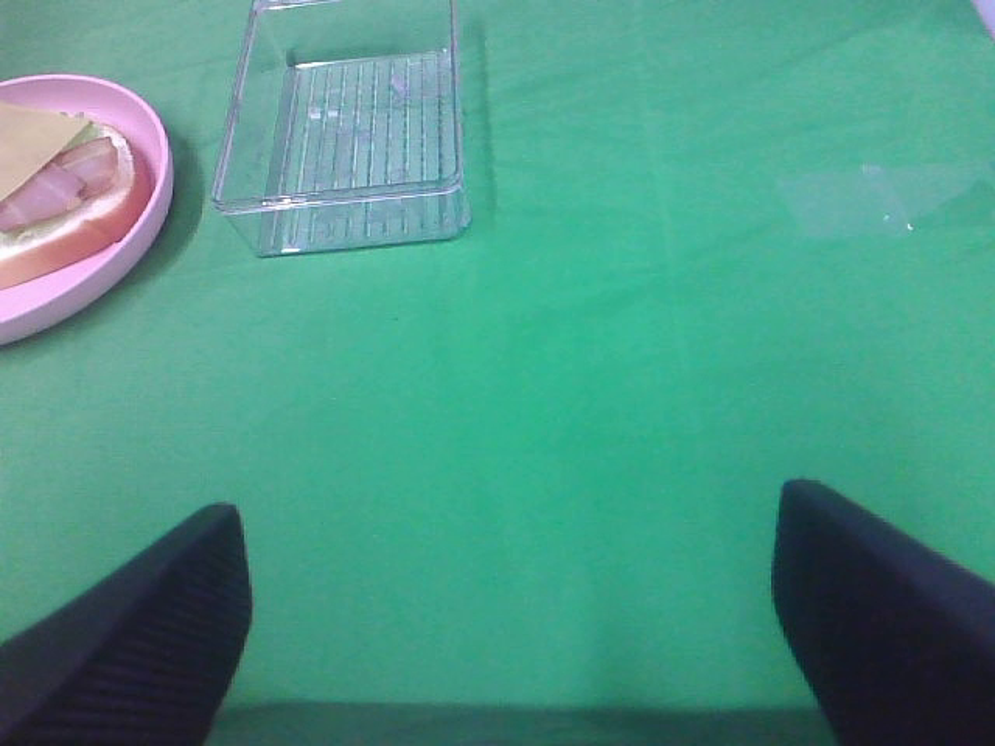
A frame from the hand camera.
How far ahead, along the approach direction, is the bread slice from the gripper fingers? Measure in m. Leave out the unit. 0.328
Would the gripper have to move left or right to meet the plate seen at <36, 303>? left
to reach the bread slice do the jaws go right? no
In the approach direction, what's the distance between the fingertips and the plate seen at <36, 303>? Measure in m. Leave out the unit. 0.281
